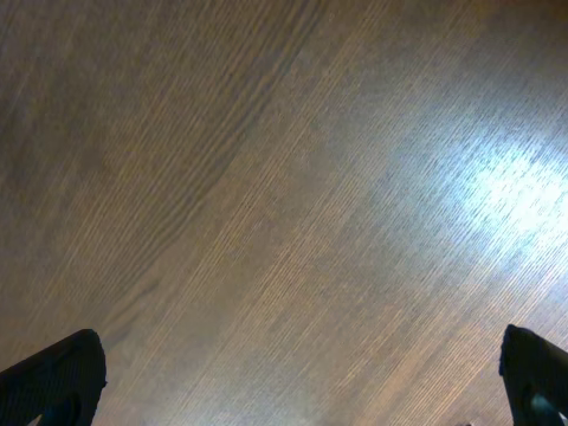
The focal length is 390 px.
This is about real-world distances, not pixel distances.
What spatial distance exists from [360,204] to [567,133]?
0.17 metres

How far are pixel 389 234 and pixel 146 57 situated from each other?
0.22m

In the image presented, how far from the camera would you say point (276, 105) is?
27.8 centimetres

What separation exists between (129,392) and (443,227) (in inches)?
11.86

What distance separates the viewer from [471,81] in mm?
279

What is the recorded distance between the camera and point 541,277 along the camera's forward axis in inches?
12.69

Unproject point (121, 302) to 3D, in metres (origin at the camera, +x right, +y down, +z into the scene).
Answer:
(-0.132, 0.073, 0.313)

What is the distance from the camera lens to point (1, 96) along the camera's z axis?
0.886 ft

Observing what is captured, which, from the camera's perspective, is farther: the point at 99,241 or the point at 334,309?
the point at 334,309

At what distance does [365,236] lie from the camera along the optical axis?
30.6cm

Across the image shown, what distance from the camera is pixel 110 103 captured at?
0.27m

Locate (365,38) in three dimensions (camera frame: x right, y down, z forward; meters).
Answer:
(0.057, -0.123, 0.269)

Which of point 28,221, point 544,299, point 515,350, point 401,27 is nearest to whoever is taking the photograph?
point 515,350

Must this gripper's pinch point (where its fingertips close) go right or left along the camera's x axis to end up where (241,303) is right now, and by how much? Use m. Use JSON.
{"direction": "left", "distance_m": 0.035}

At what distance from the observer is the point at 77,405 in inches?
3.35

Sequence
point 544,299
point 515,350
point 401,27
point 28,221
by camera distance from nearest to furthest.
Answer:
1. point 515,350
2. point 401,27
3. point 28,221
4. point 544,299

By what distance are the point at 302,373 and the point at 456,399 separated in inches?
5.77

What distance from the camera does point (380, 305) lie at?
323mm

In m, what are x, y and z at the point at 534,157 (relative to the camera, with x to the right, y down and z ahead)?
(0.196, -0.043, 0.295)

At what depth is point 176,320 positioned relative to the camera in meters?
0.32

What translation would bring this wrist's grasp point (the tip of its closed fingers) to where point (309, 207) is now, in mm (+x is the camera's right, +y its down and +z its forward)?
(19, -39, 204)

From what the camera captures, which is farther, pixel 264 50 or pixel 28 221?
pixel 28 221

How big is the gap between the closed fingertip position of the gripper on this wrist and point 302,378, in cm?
26.7

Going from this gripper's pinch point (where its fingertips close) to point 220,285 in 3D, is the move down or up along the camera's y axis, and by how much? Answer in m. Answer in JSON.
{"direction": "down", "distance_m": 0.025}

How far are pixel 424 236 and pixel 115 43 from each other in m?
0.27

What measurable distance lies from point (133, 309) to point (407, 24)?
0.30 meters
